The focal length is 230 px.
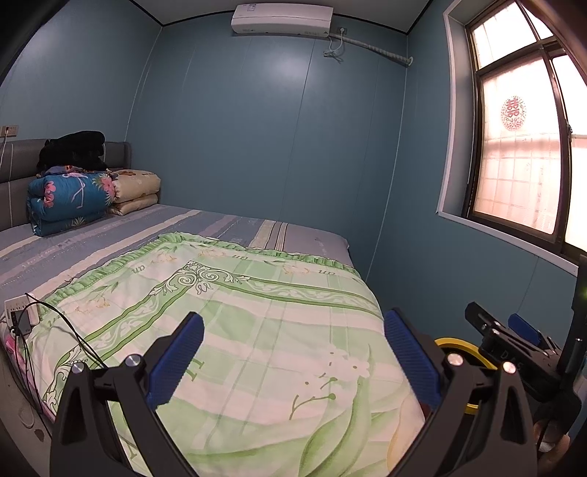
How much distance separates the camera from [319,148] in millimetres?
1681

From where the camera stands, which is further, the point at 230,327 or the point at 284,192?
the point at 284,192

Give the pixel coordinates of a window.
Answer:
(520, 154)

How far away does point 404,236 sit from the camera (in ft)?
4.403

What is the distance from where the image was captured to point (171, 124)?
168.1 centimetres

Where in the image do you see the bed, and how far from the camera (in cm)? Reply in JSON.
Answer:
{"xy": [109, 235], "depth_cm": 96.3}

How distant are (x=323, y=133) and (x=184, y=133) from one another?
125.6cm

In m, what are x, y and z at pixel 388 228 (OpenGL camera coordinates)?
(0.745, 0.165, -1.655)

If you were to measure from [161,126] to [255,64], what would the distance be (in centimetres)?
107.2

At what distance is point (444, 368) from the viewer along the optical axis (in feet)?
0.215

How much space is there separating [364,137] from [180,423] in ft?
6.443

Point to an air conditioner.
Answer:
[282,18]

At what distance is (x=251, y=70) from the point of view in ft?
4.925

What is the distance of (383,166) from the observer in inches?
65.65

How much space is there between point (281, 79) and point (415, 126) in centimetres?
115.5

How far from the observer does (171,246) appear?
2.887 feet

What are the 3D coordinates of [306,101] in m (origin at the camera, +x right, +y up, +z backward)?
(0.106, 1.221, -1.566)

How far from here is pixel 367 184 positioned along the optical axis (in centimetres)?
172.8

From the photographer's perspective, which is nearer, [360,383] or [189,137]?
[360,383]

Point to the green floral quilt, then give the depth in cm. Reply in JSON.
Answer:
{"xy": [256, 330], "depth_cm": 51.9}

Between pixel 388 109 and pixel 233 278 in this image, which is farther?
pixel 388 109
